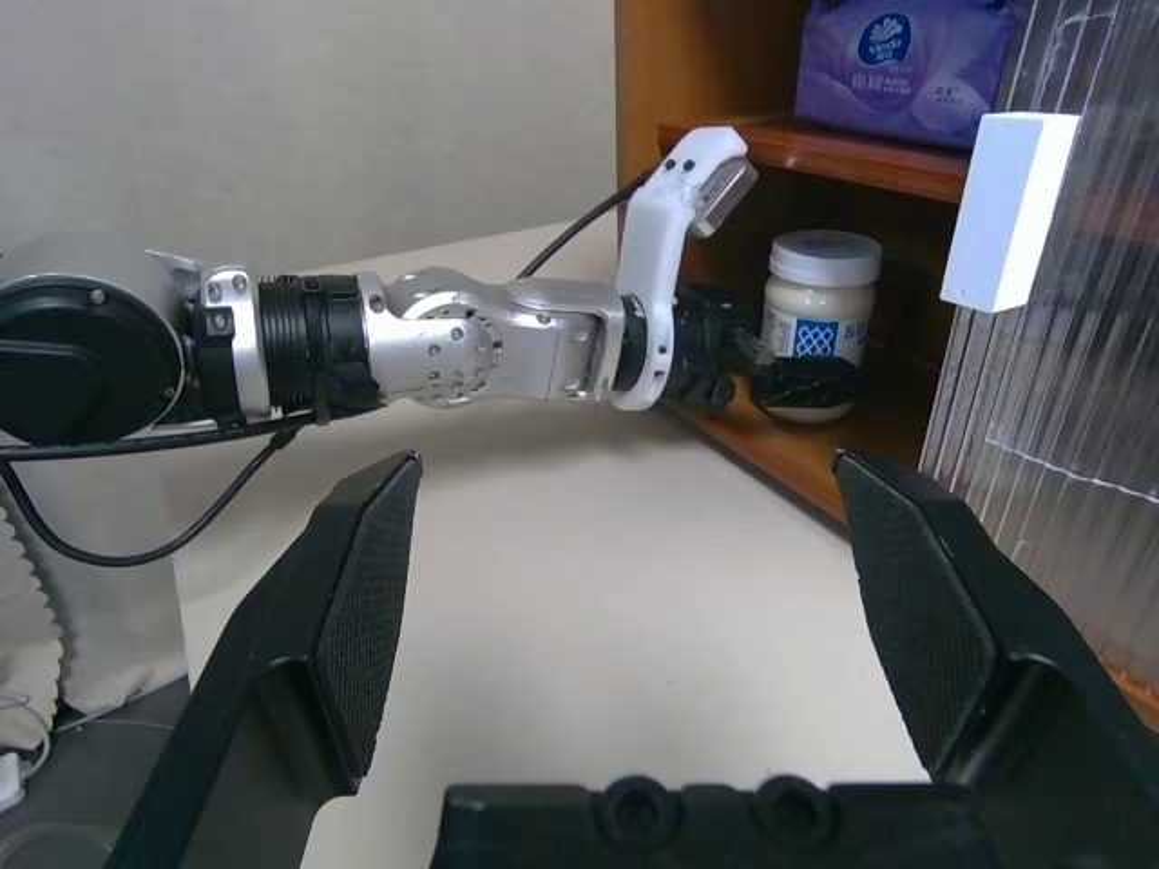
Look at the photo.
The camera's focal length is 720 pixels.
Compared with the spot now at the image centre, does the white bottle seen at (x=819, y=290) slip out of the picture later or earlier when the camera turns left?
Answer:
earlier
Turning the image 90 degrees counterclockwise, in which half would the purple box seen at (x=891, y=67) land, top or bottom?
Answer:
top
To tow the white bottle seen at (x=819, y=290) further from the centre of the photo, which side of it should the rope be tied to, left or right?
Answer:
right
